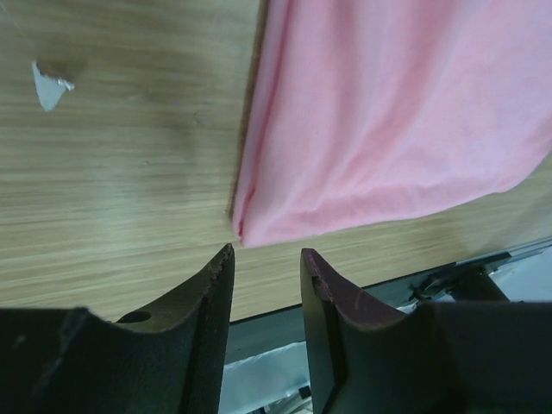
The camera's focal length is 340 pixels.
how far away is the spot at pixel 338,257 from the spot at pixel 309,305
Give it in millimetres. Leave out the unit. 183
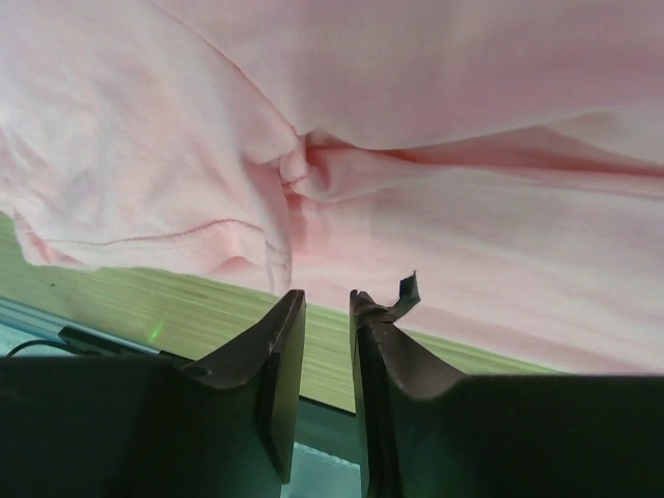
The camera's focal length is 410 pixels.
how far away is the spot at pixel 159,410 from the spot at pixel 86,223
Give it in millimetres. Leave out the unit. 194
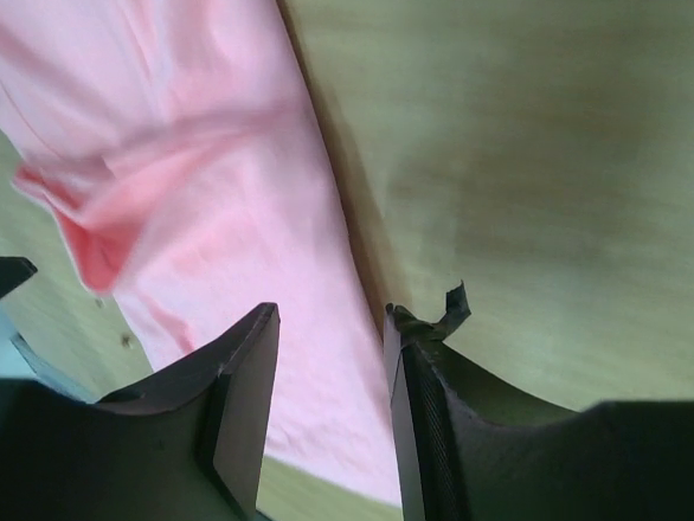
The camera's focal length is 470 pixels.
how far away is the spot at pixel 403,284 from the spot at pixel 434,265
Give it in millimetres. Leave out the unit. 18
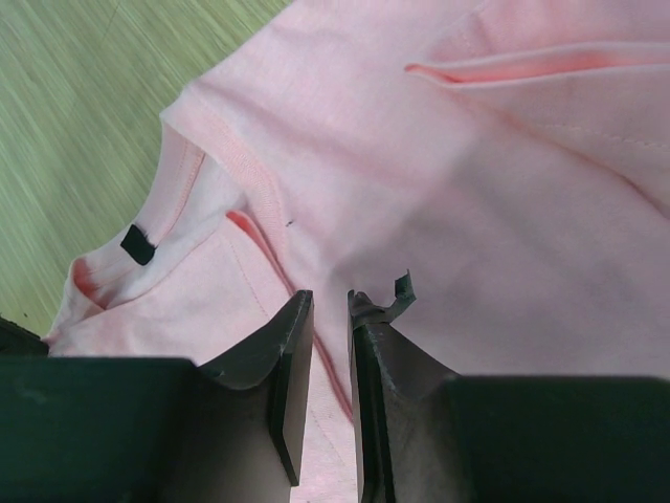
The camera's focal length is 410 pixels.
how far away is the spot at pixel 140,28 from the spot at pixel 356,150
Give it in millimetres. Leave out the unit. 140
